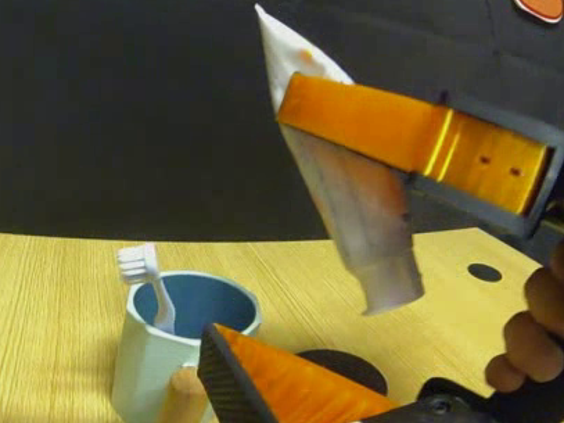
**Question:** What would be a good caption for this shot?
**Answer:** An orange-fingered gripper holds a pale tube above a table beside a cup with a toothbrush in it.

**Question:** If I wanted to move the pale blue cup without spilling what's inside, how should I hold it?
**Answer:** Keep it upright and grip it gently by its handle or around its sides.

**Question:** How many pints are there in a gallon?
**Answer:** Eight pints

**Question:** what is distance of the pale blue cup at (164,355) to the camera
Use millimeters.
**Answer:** 243 millimetres

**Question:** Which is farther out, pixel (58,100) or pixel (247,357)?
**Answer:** pixel (58,100)

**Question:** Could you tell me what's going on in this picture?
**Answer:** A gripper with orange fingers is holding a whitish tube above a light wooden table. Below it stands a pale blue cup with a white toothbrush inside, and dark round patches are visible on the tabletop. The background is black.

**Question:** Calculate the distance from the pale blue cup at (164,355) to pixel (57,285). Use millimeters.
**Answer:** 243 millimetres

